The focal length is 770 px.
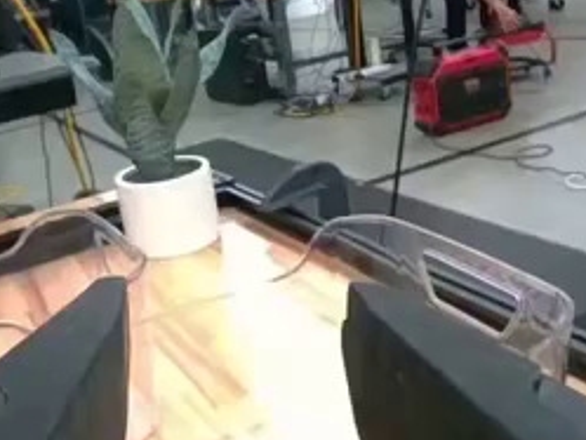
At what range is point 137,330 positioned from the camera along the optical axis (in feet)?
1.928

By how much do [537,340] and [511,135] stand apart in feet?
11.801

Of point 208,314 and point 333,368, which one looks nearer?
point 333,368

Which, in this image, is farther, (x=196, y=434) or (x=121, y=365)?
(x=196, y=434)

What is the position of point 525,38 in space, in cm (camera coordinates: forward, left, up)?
(414.8, -119.3, 95.1)

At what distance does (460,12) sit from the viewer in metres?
4.194

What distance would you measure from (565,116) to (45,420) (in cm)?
416.9

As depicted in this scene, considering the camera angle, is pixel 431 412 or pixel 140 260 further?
pixel 140 260

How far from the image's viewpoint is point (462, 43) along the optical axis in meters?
4.250

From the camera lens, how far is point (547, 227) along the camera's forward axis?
277.0cm

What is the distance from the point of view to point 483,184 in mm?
3224

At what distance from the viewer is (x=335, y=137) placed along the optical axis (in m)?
4.134

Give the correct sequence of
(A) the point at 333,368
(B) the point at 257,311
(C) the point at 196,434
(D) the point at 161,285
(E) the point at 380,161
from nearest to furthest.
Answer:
(C) the point at 196,434, (A) the point at 333,368, (B) the point at 257,311, (D) the point at 161,285, (E) the point at 380,161

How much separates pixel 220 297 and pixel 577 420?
570 millimetres

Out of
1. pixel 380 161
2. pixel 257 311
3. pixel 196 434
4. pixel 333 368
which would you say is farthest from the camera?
pixel 380 161

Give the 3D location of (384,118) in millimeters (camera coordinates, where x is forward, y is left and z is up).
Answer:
(4378, -495, 572)

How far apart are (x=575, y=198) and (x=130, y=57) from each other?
2572 mm

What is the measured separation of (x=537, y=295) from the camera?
0.346 m

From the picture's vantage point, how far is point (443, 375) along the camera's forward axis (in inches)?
3.17

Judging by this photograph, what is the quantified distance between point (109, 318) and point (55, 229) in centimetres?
74.3

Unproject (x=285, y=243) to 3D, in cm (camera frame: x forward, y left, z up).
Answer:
(72.3, 0.9, -2.1)

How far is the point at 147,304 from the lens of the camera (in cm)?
63.2
